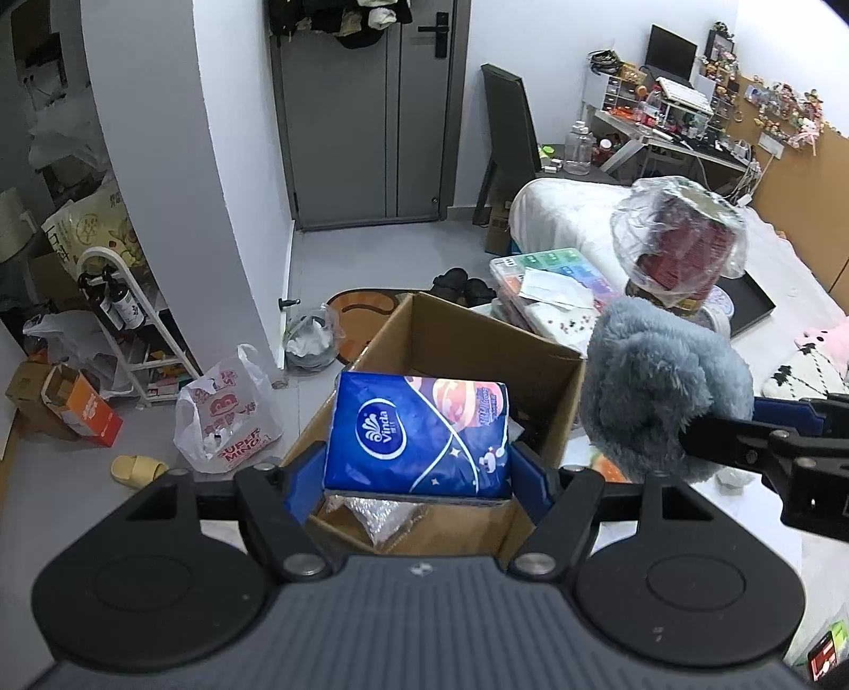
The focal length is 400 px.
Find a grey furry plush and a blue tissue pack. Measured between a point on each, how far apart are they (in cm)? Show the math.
Grey furry plush: at (658, 370), depth ≈ 13.6 cm
Blue tissue pack: at (402, 434), depth ≈ 14.5 cm
Offset in the image plane ≈ 10.4 cm
Depth offset = 14.5 - 13.6 = 0.9 cm
Straight-line distance = √(offset in the image plane² + depth offset²) = √(10.4² + 0.9²) = 10.4 cm
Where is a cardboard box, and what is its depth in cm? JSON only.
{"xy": [429, 336], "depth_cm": 36.0}
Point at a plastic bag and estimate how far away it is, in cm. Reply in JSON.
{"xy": [228, 413], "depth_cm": 92.1}
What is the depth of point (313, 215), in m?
1.80
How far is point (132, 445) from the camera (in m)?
1.03
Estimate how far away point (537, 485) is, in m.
0.11
